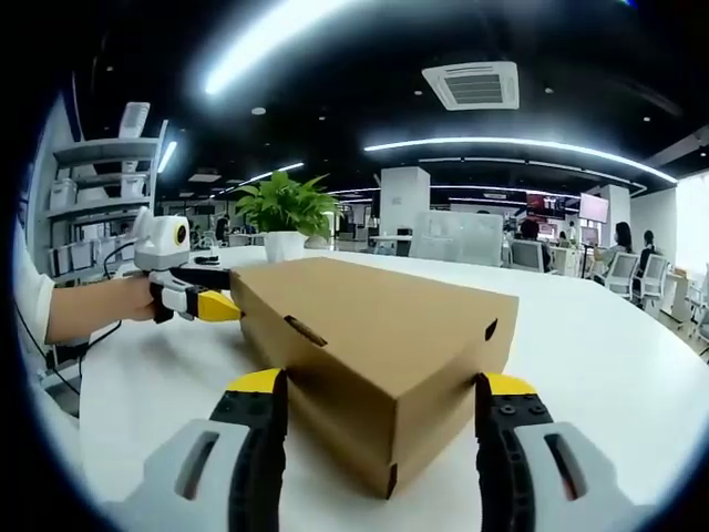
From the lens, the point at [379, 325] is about 0.117m away.
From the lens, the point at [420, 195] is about 4.736m away.
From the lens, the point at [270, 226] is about 0.705m away.
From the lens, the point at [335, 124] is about 3.099m away.
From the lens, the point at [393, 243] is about 4.451m away.
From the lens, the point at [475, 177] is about 4.914m away.
